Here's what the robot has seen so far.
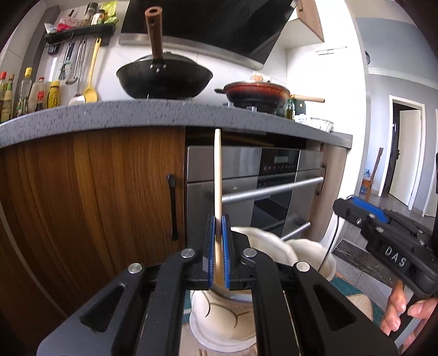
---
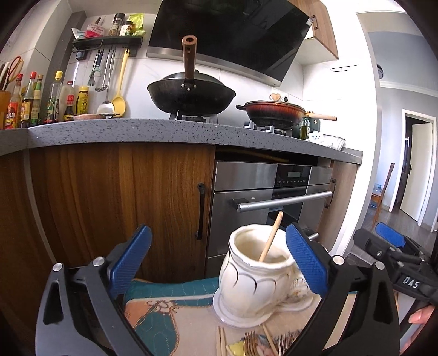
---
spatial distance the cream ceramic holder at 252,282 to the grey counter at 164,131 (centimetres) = 28.3
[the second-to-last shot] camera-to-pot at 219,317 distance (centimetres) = 9.6
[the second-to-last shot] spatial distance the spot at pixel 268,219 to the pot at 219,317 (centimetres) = 46.8
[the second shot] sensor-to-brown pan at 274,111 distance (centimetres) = 68.7
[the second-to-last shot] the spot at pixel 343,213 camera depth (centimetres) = 13.1
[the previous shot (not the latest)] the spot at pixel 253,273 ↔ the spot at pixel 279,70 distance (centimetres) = 143.6
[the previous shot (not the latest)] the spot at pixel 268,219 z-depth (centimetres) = 53.2
